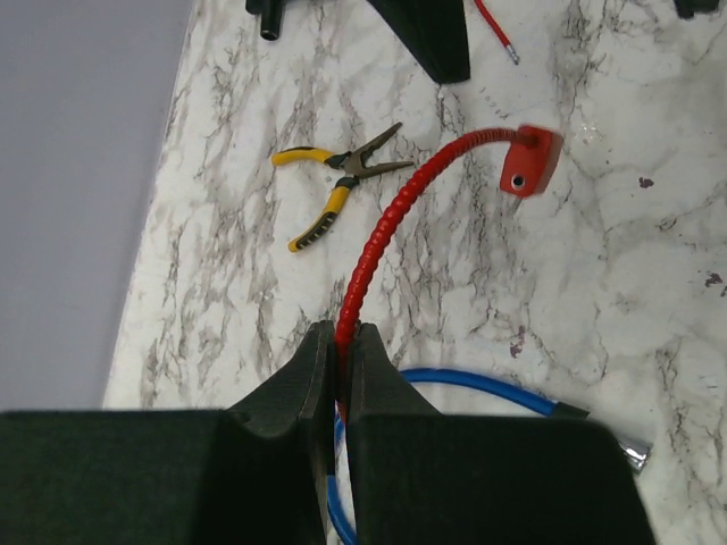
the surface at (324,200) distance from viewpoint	45.2 cm
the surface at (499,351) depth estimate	34.8 cm
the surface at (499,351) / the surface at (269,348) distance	23.3 cm
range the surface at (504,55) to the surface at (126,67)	46.5 cm
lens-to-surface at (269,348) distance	45.9 cm
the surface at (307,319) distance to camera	44.1 cm
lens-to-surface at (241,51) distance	54.8 cm
